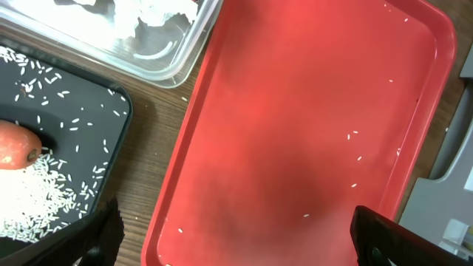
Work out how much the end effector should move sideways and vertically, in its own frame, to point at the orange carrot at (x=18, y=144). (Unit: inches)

You'd move 7.1 inches to the left and 0.9 inches down.

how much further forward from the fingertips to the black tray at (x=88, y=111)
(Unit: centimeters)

Roughly 14.3 centimeters ahead of the tips.

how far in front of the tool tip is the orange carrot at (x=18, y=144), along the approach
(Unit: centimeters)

Roughly 10.1 centimeters ahead of the tips.

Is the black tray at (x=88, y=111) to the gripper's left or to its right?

Pretty sure it's left.

